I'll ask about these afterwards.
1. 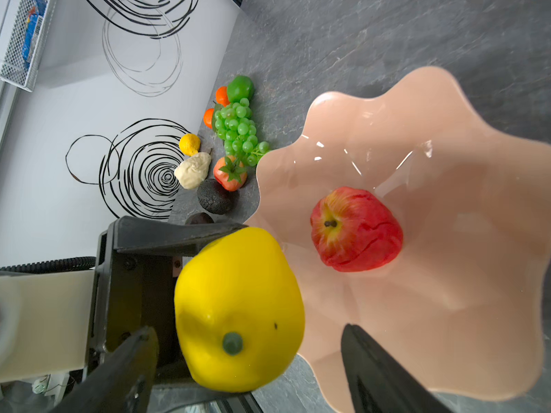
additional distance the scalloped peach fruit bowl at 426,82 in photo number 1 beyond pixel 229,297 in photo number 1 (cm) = 10.1
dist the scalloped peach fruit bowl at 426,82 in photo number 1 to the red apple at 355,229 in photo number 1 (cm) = 11.3
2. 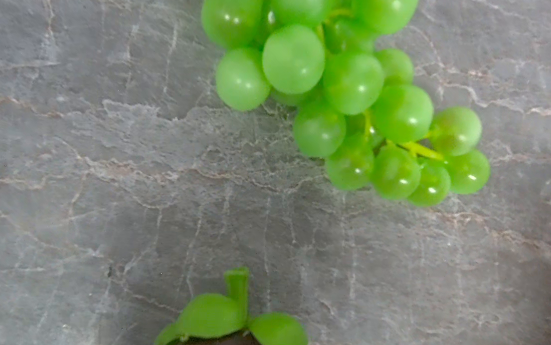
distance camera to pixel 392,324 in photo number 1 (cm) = 19.5
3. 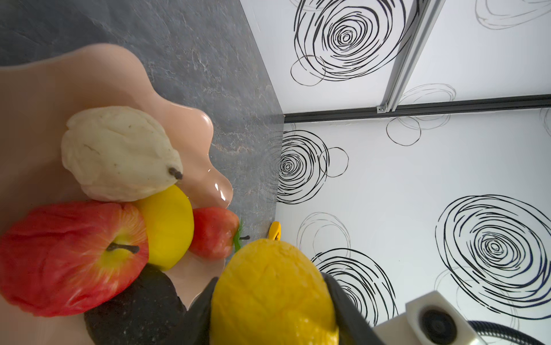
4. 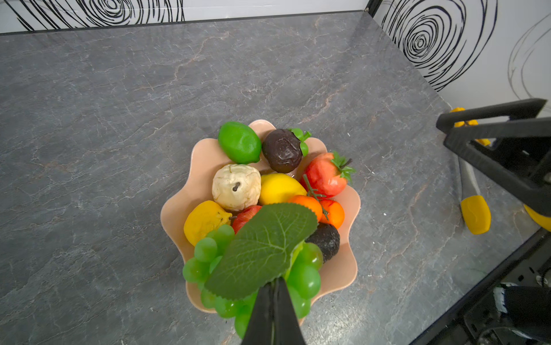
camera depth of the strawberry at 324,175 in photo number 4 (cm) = 25.7
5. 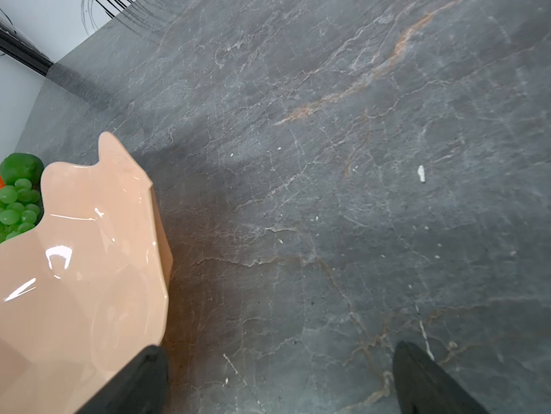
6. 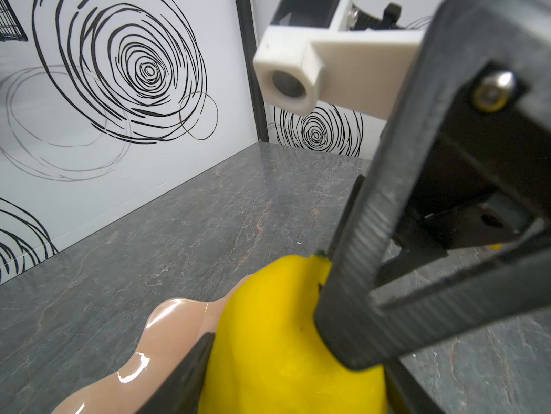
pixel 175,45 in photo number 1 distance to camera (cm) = 60.3
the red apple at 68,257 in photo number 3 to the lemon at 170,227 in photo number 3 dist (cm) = 7.4
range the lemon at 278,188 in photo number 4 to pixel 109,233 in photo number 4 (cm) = 23.7
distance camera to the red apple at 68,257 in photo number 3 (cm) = 10.5
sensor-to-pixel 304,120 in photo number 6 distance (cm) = 73.0
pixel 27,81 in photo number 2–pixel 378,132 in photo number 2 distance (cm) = 12.8
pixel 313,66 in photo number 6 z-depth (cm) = 10.3
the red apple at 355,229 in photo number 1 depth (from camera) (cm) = 18.6
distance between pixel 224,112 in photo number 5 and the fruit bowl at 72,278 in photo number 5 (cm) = 20.7
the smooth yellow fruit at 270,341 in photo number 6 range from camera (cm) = 6.6
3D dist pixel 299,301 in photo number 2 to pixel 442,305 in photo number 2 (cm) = 6.4
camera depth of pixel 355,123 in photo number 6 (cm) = 62.7
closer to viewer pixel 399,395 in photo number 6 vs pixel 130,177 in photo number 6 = pixel 399,395 in photo number 6
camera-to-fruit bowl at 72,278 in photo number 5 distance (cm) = 26.7
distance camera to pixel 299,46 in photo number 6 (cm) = 10.1
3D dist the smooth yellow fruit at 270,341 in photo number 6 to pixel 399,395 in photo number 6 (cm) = 3.7
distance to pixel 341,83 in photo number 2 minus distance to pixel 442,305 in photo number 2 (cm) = -4.3
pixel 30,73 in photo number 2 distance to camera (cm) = 12.1
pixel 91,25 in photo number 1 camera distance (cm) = 48.3
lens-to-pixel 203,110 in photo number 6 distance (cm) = 66.7
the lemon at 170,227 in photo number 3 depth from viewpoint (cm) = 17.7
